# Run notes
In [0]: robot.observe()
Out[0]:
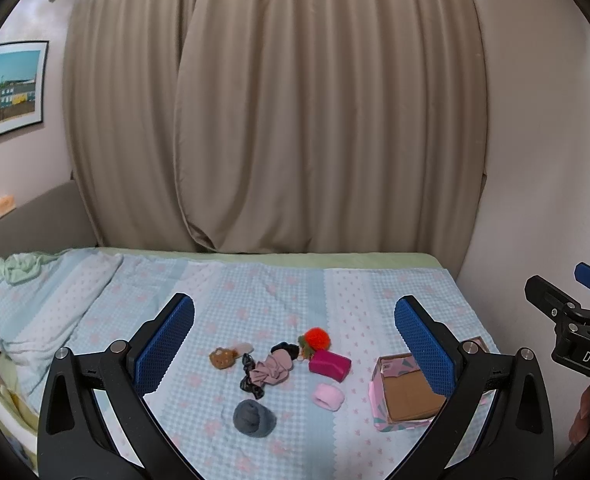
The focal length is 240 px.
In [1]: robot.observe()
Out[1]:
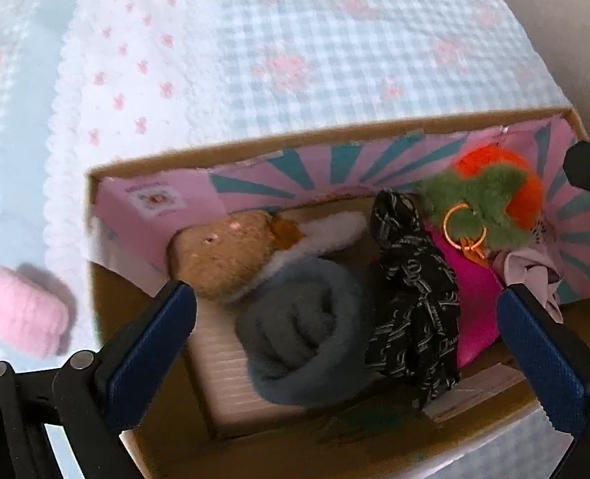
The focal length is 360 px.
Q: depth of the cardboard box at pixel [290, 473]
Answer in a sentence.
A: The camera is separated from the cardboard box at pixel [290, 473] by 136 mm.
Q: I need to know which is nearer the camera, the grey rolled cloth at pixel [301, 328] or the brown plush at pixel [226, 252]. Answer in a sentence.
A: Of the grey rolled cloth at pixel [301, 328] and the brown plush at pixel [226, 252], the shallower in depth is the grey rolled cloth.
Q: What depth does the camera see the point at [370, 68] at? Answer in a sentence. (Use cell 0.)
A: The estimated depth of the point at [370, 68] from the camera is 685 mm.
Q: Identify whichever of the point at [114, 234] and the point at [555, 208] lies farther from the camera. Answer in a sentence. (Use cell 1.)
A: Between the point at [114, 234] and the point at [555, 208], the one lying at greater depth is the point at [555, 208].
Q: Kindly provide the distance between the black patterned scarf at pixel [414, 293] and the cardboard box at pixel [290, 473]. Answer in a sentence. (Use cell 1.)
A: The segment joining the black patterned scarf at pixel [414, 293] and the cardboard box at pixel [290, 473] has a length of 100 mm.
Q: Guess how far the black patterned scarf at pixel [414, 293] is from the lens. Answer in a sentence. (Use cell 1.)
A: From where the picture was taken, the black patterned scarf at pixel [414, 293] is about 142 mm away.
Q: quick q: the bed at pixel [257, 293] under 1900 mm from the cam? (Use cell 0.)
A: yes
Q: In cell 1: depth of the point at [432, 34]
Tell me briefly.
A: The point at [432, 34] is at a depth of 249 mm.
